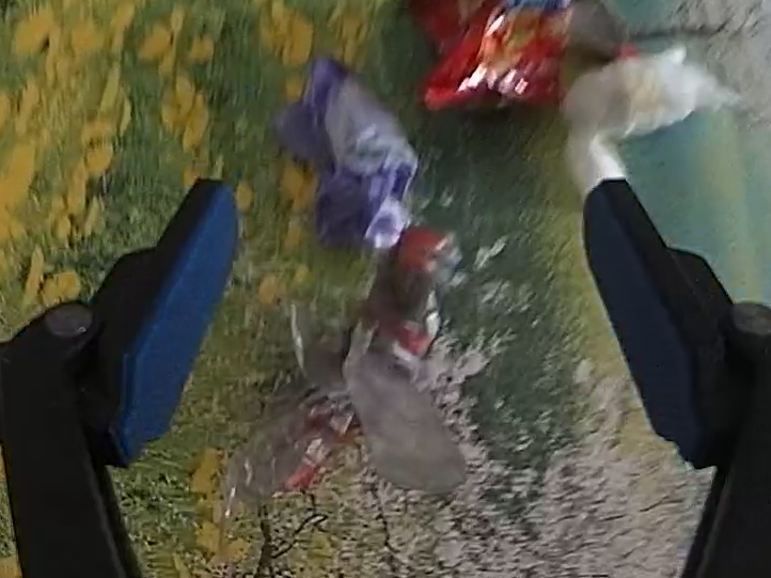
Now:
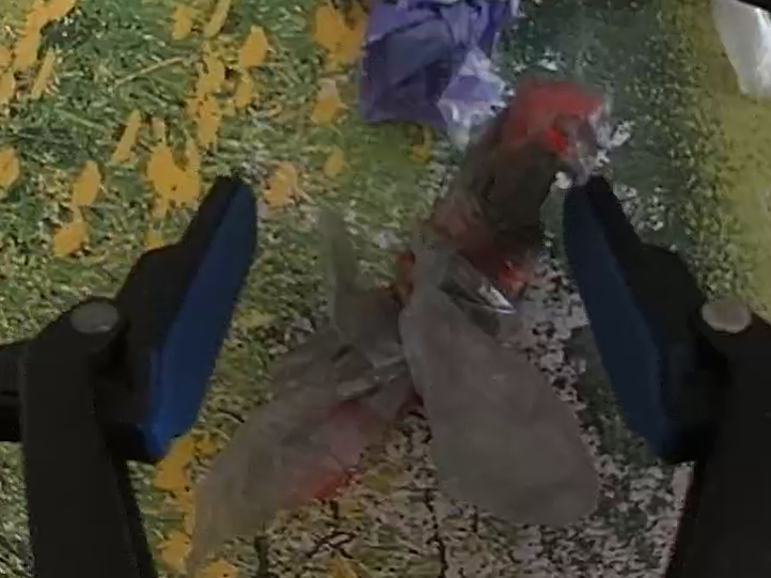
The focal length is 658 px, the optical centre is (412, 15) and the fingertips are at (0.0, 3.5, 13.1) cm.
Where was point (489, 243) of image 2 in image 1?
[400, 321]
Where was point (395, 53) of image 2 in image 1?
[335, 204]
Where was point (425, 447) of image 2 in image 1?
[369, 455]
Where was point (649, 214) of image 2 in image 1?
[517, 299]
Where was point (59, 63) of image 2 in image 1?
[102, 209]
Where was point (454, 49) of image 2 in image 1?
[371, 202]
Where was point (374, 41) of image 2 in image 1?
[321, 195]
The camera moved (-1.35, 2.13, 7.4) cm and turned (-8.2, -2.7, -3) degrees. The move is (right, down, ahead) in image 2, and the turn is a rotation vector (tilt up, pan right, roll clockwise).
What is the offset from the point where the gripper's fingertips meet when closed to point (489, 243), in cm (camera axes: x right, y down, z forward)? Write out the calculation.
In image 1: (400, 321)
Lens distortion: too large to triangulate
Depth by eye ≈ 12.7 cm
Right of the camera ≈ 1.6 cm
Down from the camera ≈ 4.6 cm
From the fingertips = (right, down, depth) − fingertips = (1.6, 4.6, 12.7) − (0.0, 3.5, 13.1) = (1.6, 1.1, -0.4) cm
Between the fingers? yes
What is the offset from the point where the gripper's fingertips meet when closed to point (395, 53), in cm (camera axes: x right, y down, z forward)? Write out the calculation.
In image 1: (335, 204)
Lens distortion: too large to triangulate
Depth by eye ≈ 13.2 cm
Right of the camera = (x − centre x) × depth ÷ focal length = (395 − 412) × 13.2 ÷ 658 = -0.3 cm
Down from the camera = (y − centre y) × depth ÷ focal length = (53 − 15) × 13.2 ÷ 658 = 0.8 cm
From the fingertips = (right, down, depth) − fingertips = (-0.3, 0.8, 13.2) − (0.0, 3.5, 13.1) = (-0.3, -2.7, 0.1) cm
Between the fingers? no
